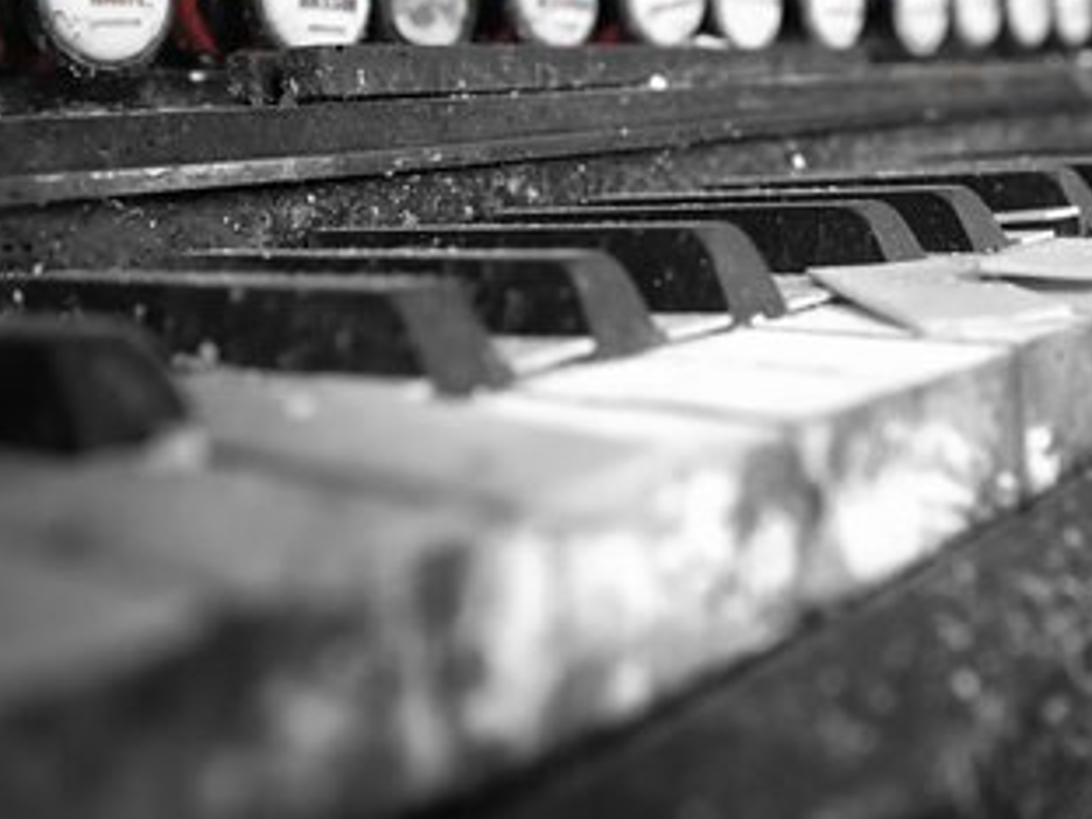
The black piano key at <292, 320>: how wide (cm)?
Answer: ~1.0 cm
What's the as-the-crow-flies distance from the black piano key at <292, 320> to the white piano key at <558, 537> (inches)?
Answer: ~2.3 in
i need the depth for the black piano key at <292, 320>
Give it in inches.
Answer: ~7.9 in
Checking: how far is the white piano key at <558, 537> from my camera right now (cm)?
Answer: ~15.3 cm
